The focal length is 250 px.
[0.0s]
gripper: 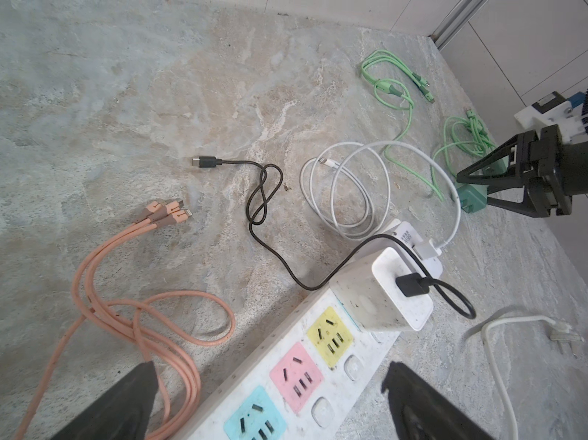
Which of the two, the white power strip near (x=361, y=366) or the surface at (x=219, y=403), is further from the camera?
The white power strip near (x=361, y=366)
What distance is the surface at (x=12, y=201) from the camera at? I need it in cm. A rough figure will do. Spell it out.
Seventeen centimetres
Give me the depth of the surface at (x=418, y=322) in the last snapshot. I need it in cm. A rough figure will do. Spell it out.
Eighteen centimetres
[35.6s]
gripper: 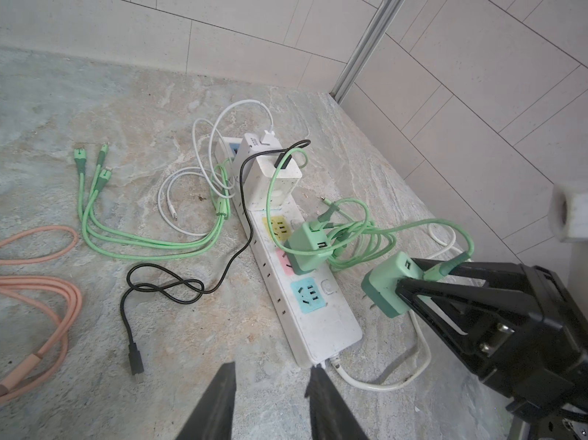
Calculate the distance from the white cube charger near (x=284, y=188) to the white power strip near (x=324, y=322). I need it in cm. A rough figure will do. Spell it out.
Fifteen centimetres
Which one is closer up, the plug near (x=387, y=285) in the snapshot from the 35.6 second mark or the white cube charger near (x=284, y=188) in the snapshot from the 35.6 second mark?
The plug
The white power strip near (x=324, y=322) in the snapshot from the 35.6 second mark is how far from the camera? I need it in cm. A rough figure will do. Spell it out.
Twenty-six centimetres
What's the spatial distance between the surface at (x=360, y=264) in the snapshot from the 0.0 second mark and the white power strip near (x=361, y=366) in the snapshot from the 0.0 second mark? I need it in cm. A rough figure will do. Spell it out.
Eight centimetres
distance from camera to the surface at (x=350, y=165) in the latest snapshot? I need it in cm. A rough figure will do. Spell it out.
Fifty-six centimetres
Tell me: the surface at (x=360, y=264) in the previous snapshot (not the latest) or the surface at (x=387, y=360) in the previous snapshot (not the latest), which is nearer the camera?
The surface at (x=360, y=264) in the previous snapshot (not the latest)
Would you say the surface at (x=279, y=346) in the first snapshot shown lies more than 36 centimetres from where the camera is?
No
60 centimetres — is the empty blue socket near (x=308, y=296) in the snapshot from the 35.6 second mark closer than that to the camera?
Yes
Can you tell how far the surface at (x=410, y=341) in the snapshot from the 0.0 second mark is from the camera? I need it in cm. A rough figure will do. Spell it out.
Twenty-eight centimetres
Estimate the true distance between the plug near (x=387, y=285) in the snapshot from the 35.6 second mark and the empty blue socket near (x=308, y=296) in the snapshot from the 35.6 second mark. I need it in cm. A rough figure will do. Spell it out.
Nine centimetres
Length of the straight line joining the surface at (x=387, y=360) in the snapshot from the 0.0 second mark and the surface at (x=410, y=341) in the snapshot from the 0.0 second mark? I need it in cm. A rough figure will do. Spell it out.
Four centimetres
